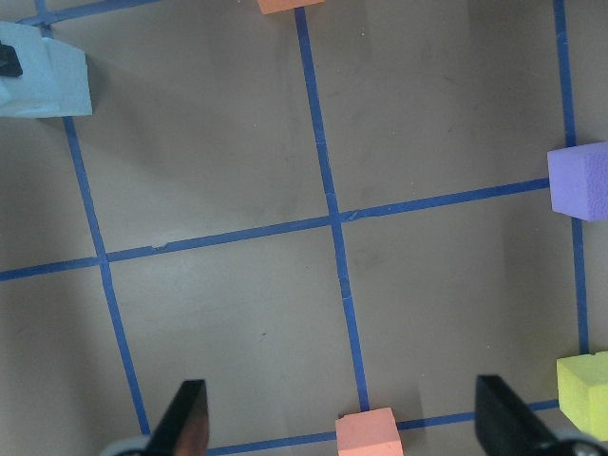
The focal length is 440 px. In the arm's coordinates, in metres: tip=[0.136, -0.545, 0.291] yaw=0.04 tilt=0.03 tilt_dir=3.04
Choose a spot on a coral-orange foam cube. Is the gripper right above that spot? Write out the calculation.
Coral-orange foam cube: at (368, 432)
Going straight down, the gripper lands at: (327, 254)
Gap right in the picture ≈ 0.036 m
Gap up in the picture ≈ -0.176 m
Picture right, in the arm's axes = (cos(yaw), sin(yaw)) = (cos(0.04), sin(0.04)) = (0.999, 0.040)
Picture up, in the arm's axes = (-sin(yaw), cos(yaw)) = (-0.040, 0.999)
Move = gap right · picture right + gap up · picture up = 0.036 · (0.999, 0.040) + (-0.176) · (-0.040, 0.999) = (0.043, -0.174) m
Target = tip + move = (0.136, -0.545) + (0.043, -0.174) = (0.179, -0.719) m
Length of the move = √(0.043² + (-0.174)²) = 0.179 m
Lined up (within 0.02 m)? 0.179 ≥ 0.02, so no
